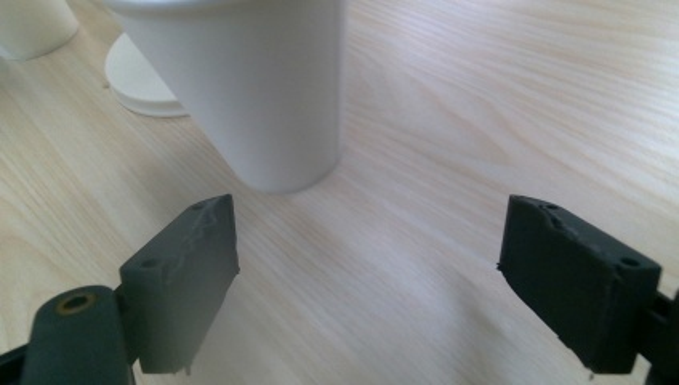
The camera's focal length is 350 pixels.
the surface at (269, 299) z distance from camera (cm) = 13
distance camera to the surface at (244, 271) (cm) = 14
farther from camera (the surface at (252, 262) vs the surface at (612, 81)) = surface at (612, 81)
